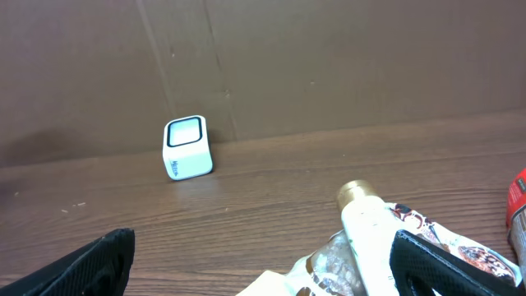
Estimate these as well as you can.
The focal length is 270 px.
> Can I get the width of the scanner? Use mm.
91 millimetres
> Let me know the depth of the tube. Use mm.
247 millimetres
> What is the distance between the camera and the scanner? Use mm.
511 millimetres
